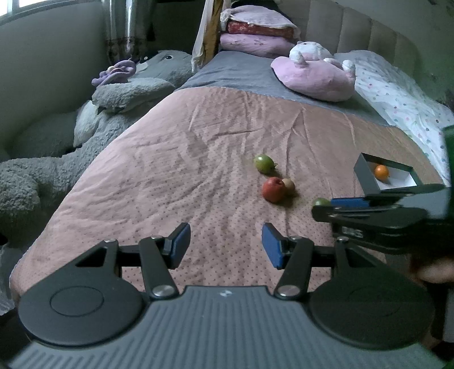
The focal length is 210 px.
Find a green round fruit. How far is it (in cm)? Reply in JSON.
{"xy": [264, 163], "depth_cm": 35.2}
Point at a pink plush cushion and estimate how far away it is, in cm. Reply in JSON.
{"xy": [265, 46], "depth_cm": 108.1}
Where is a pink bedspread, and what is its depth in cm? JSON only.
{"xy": [182, 164], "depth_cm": 34.3}
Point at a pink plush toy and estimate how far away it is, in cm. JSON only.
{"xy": [311, 72], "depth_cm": 61.5}
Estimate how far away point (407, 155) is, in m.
0.477
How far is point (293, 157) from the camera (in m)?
0.401
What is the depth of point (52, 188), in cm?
54.1
